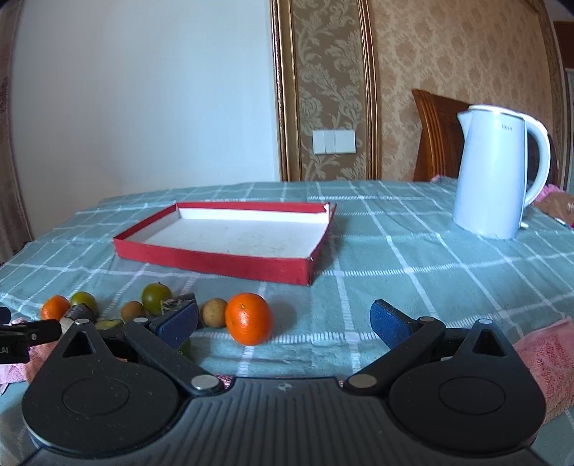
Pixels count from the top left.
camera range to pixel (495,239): 0.37m
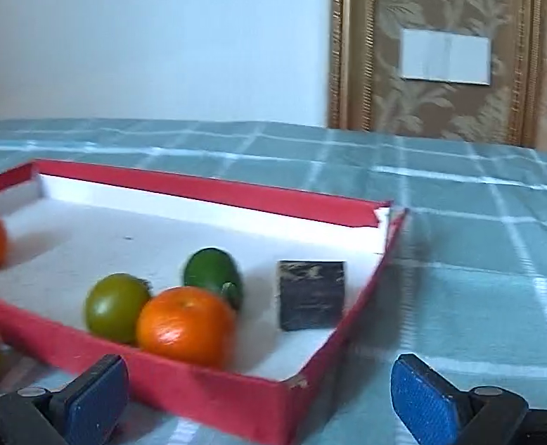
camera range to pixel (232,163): 0.54m
